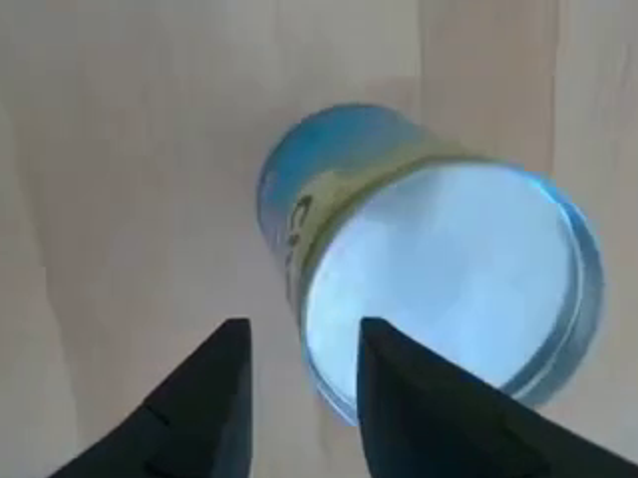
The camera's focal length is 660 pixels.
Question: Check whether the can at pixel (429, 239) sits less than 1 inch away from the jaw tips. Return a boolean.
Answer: false

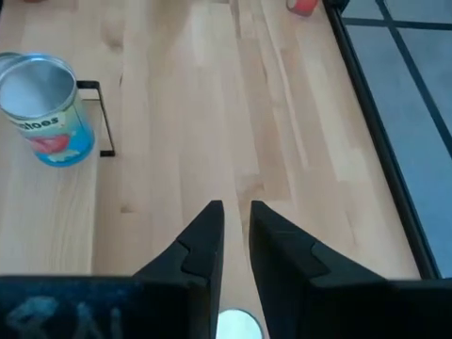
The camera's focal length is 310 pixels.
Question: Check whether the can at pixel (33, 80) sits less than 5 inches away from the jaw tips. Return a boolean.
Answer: false

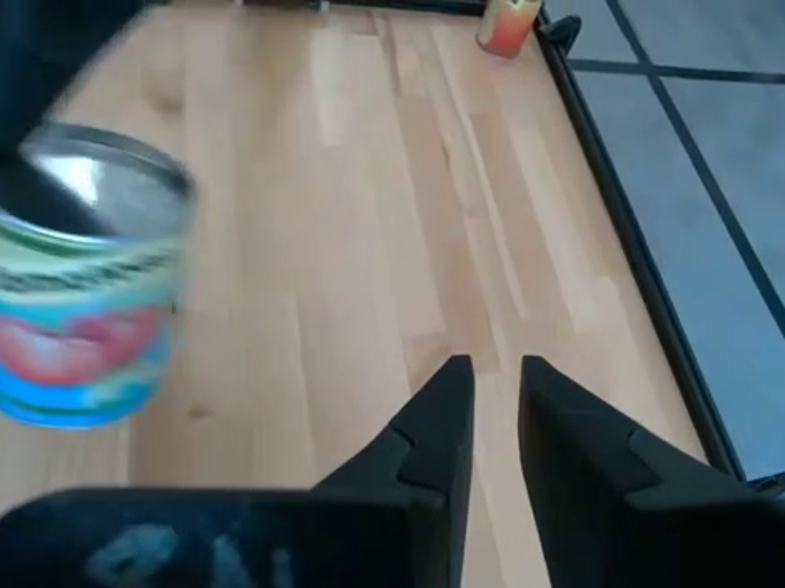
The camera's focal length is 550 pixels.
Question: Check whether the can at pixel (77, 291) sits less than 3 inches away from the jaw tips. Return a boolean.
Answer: false

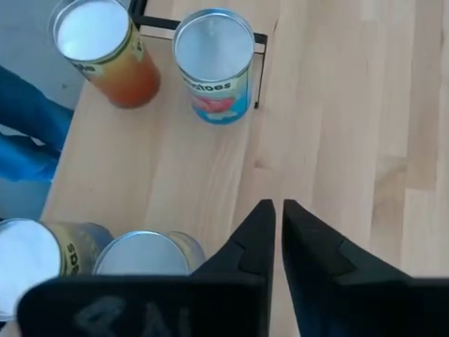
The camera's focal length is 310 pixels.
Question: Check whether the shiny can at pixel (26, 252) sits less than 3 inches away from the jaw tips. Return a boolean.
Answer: false

